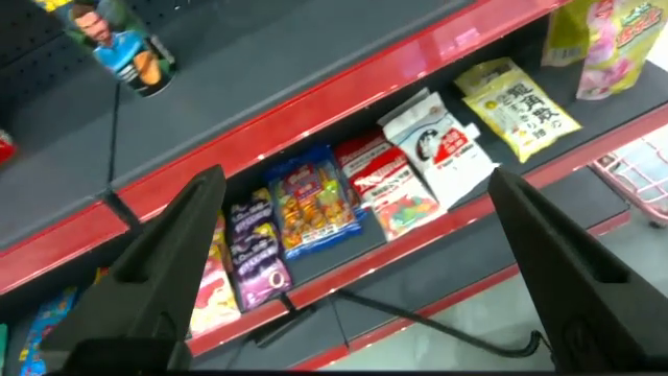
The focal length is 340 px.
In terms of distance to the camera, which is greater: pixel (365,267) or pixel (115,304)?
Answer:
pixel (365,267)
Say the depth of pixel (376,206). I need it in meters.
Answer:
0.687 m
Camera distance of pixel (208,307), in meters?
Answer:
0.709 m
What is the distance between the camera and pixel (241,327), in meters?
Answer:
0.707 m
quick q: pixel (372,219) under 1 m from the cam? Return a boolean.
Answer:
true
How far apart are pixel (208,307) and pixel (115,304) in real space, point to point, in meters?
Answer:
0.703 m
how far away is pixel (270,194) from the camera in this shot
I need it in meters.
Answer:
0.775 m
